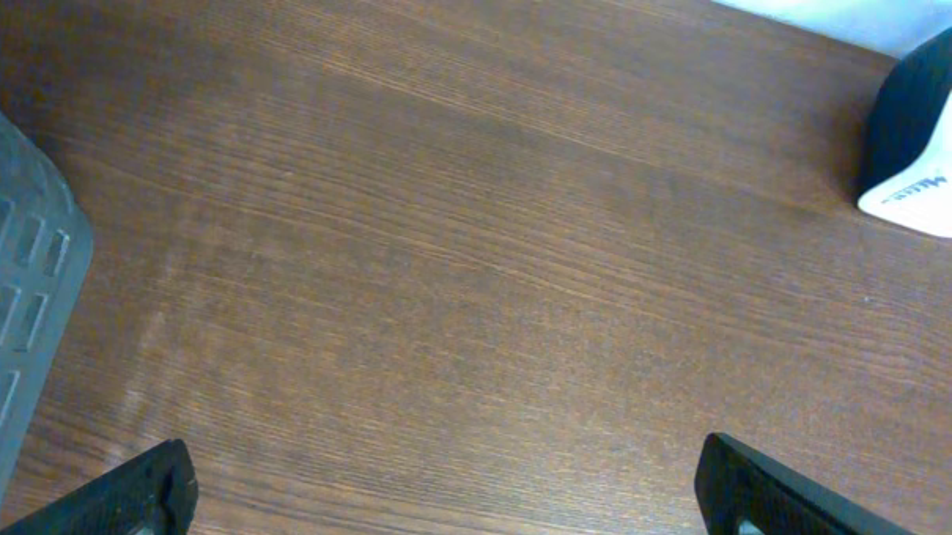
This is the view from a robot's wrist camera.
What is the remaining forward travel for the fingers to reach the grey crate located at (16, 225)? Around 13.1 centimeters
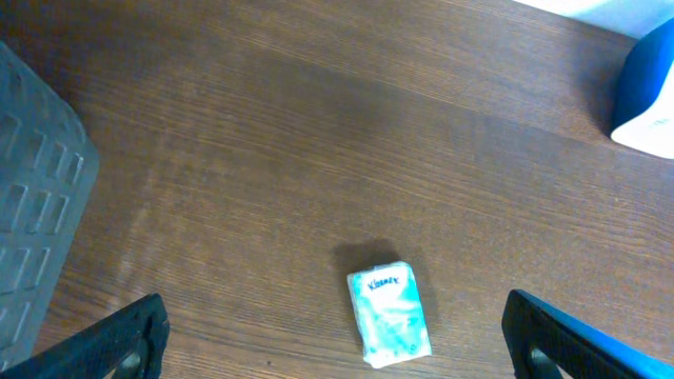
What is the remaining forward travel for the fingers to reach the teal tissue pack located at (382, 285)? Around 14.6 centimeters
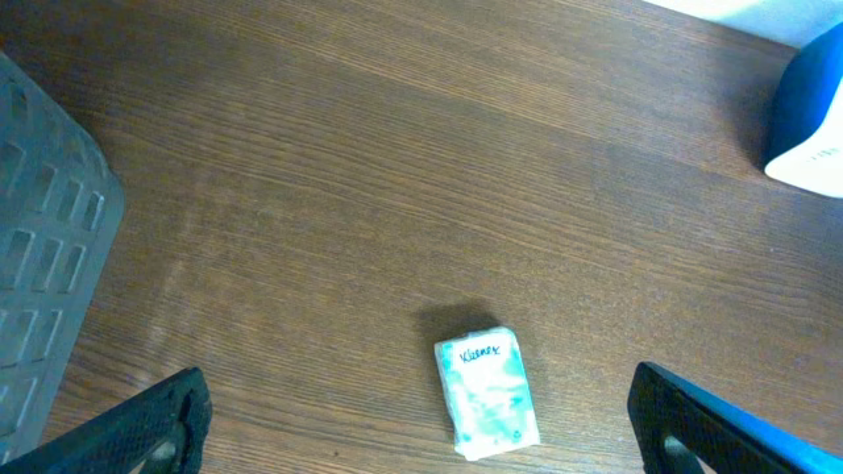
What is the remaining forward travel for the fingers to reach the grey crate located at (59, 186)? Around 13.1 centimeters
